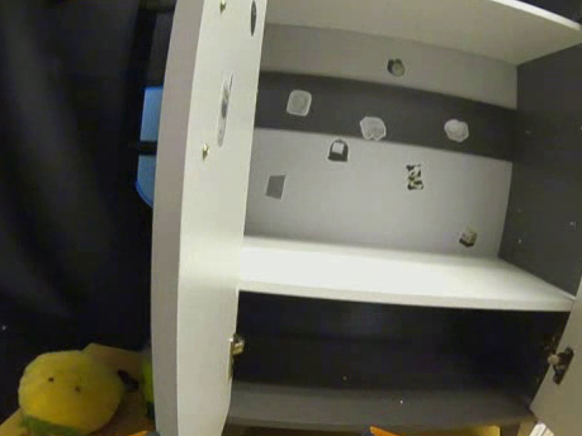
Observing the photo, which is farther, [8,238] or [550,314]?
[8,238]

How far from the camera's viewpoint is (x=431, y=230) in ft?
2.378

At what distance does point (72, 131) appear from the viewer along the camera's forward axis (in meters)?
0.736

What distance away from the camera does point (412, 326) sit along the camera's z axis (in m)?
0.714

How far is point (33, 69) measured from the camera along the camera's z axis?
27.39 inches

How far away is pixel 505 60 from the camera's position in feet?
2.172

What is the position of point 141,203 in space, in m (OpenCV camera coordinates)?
(-0.295, -0.036, 0.763)

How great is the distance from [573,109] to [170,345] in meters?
0.647

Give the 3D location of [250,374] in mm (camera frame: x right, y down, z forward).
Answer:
(-55, 250, 530)

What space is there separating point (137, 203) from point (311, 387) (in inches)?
20.21

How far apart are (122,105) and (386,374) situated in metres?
0.733

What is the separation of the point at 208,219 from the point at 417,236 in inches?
22.21

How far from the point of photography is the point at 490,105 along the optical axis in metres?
0.691

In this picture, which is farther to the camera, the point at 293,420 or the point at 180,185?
the point at 293,420

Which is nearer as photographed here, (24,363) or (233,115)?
(233,115)

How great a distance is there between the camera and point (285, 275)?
46.5 cm

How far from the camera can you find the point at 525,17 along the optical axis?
45.0 cm
